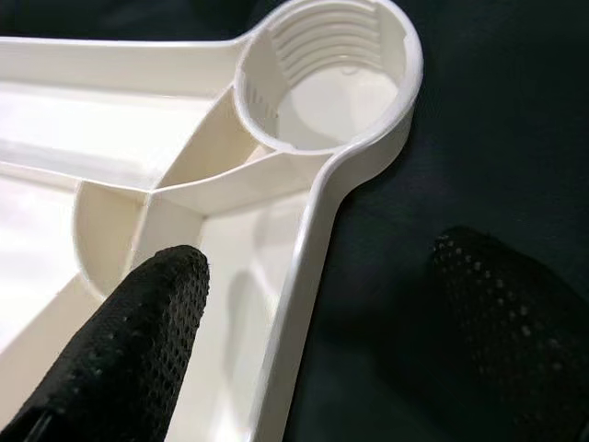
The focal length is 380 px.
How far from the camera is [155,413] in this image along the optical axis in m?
0.067

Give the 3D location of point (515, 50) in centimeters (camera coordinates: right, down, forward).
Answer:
(7.1, -5.6, 12.1)

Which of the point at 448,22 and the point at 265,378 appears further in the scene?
the point at 448,22

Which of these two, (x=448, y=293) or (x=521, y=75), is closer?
(x=448, y=293)

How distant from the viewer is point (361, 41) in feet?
0.417

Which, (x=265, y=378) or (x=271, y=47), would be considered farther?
(x=271, y=47)

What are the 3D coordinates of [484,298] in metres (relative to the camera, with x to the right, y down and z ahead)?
(0.038, 0.016, 0.076)

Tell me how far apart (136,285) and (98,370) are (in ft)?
0.067

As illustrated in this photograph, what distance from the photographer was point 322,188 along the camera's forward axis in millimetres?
99

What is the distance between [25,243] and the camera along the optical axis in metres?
0.163

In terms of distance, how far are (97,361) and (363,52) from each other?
0.121 meters

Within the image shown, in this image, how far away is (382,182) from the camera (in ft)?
0.408

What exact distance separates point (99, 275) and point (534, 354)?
12.7 centimetres

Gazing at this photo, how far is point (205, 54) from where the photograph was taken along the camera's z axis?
5.20 inches

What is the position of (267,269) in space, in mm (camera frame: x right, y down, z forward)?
(-10, 16, 121)

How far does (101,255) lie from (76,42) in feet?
0.294

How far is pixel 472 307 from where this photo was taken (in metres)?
0.081

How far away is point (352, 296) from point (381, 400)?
30 mm

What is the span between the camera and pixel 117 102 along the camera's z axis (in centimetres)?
17.2

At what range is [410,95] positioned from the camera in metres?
0.104

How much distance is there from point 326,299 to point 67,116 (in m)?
0.155
